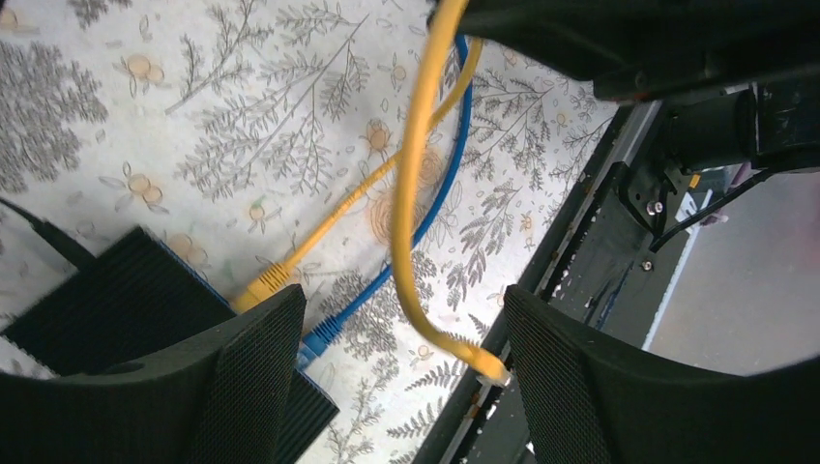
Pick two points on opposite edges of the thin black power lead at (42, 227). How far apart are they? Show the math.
Actual size ≈ 4.4 cm
Edge pixels: (16, 205), (89, 265)
Size in pixels = √((89 - 16)² + (265 - 205)²) = 94 px
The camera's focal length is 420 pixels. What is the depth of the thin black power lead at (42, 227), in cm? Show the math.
Distance = focal length · actual size / size in pixels = 420 · 4.4 / 94 = 19.7 cm
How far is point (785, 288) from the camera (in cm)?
50.9
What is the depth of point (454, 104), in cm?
29.5
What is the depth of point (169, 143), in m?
0.217
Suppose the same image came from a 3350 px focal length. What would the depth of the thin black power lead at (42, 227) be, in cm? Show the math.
Distance = focal length · actual size / size in pixels = 3350 · 4.4 / 94 = 156.8 cm
